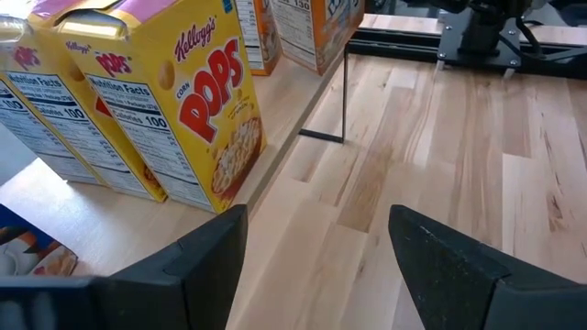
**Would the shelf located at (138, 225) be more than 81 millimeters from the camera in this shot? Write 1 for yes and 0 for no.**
1

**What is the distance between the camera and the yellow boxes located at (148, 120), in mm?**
137 millimeters.

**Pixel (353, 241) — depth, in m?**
0.330 meters.

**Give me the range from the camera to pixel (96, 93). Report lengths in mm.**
142 millimeters.

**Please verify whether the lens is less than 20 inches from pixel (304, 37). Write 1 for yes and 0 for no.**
1

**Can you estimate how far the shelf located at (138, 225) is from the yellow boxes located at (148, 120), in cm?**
9.0 centimeters.

